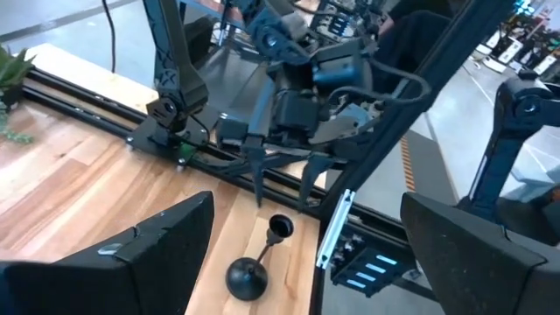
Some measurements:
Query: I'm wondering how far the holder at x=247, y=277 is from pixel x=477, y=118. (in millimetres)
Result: 4717 millimetres or so.
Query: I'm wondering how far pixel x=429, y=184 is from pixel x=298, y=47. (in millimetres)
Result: 2519 millimetres or so.
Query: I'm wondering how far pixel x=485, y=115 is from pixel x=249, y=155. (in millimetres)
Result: 5029 millimetres or so.
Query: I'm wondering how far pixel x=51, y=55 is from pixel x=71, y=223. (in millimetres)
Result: 475 millimetres or so.
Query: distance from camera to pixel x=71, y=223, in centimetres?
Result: 42.6 centimetres.
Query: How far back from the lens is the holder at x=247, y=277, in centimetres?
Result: It's about 44.1 centimetres away.
